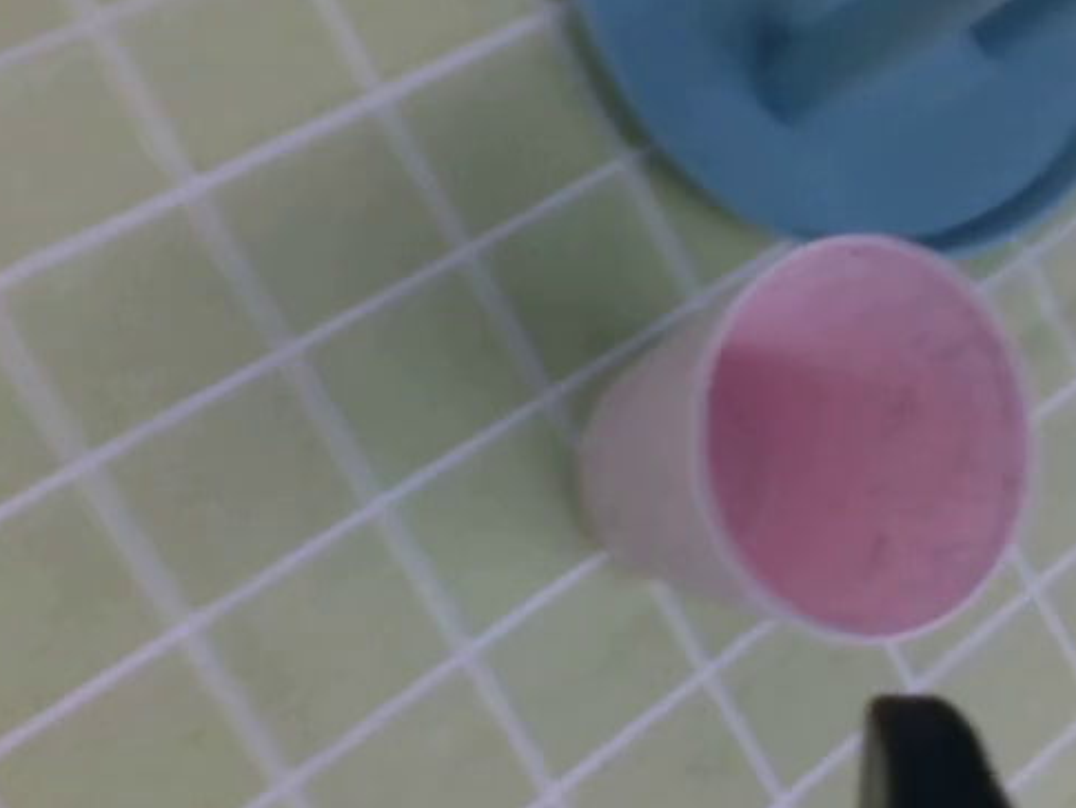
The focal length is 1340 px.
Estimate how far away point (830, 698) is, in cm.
33.8
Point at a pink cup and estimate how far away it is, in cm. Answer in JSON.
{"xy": [808, 458], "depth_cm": 31.3}
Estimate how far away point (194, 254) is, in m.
0.29
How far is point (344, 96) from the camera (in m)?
0.31
